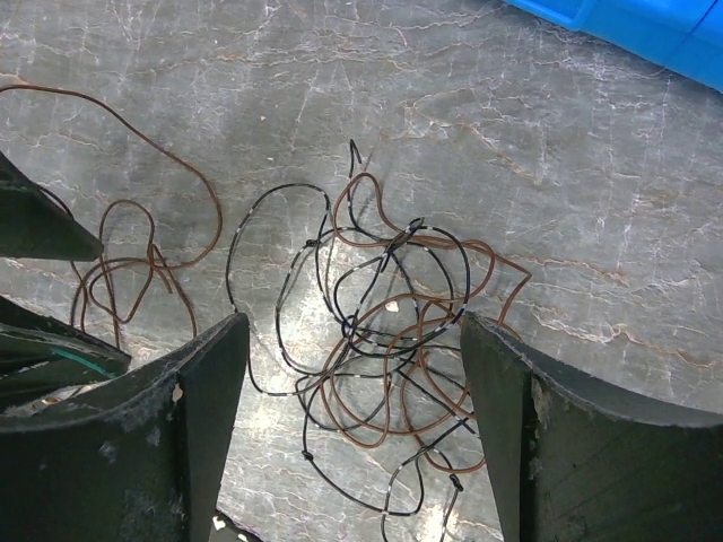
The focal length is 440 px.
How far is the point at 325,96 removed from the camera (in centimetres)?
25.4

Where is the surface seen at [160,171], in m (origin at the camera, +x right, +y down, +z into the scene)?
(-0.125, -0.064, 0.277)

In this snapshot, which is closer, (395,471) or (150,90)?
(395,471)

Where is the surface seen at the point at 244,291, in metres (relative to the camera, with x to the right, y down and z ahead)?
(-0.067, 0.012, 0.257)

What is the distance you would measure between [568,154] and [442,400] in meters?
0.140

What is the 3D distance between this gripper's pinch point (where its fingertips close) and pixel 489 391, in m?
0.050

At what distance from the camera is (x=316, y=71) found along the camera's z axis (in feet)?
0.842

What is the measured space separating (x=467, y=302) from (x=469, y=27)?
14.8 centimetres

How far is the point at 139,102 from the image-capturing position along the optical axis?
0.285 m

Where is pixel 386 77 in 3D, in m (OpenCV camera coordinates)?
(0.015, -0.109, 0.246)

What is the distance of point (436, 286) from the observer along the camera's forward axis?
0.232 metres

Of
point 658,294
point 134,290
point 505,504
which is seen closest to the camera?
point 505,504

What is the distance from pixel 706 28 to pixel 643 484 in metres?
0.185

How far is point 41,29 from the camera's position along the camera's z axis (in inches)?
12.18

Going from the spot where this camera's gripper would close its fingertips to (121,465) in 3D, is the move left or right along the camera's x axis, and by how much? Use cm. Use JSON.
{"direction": "left", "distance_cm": 3.6}

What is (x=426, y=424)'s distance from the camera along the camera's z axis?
22.8 centimetres

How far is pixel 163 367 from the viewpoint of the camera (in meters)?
0.099

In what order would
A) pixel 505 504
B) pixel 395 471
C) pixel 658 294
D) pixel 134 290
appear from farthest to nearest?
pixel 134 290
pixel 395 471
pixel 658 294
pixel 505 504

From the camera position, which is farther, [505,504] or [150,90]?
[150,90]

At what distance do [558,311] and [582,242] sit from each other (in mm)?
36

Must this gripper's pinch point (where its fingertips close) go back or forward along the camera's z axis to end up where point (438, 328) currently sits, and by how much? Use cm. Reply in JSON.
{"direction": "forward", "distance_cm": 7.6}

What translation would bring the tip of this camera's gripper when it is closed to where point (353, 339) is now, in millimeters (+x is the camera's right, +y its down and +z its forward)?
(-1, 18, 91)

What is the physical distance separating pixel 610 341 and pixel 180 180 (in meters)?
0.257

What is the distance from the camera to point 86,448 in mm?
61

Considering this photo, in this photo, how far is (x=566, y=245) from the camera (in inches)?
8.59

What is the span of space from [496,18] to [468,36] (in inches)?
0.67

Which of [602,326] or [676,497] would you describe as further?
[602,326]
